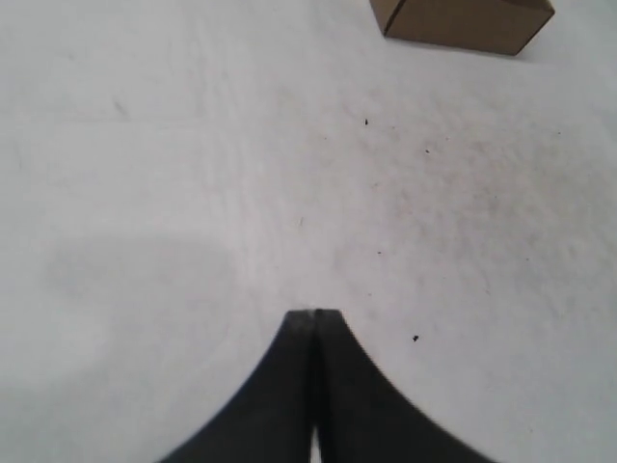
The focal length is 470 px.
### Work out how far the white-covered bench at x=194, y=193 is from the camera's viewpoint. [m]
0.262 m

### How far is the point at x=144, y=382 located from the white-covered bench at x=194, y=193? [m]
0.100 m

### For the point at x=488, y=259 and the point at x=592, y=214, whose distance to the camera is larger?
the point at x=592, y=214

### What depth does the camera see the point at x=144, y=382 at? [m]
0.209 m

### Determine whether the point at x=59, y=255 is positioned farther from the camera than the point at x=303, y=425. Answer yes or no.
yes

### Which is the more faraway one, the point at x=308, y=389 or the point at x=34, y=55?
the point at x=34, y=55

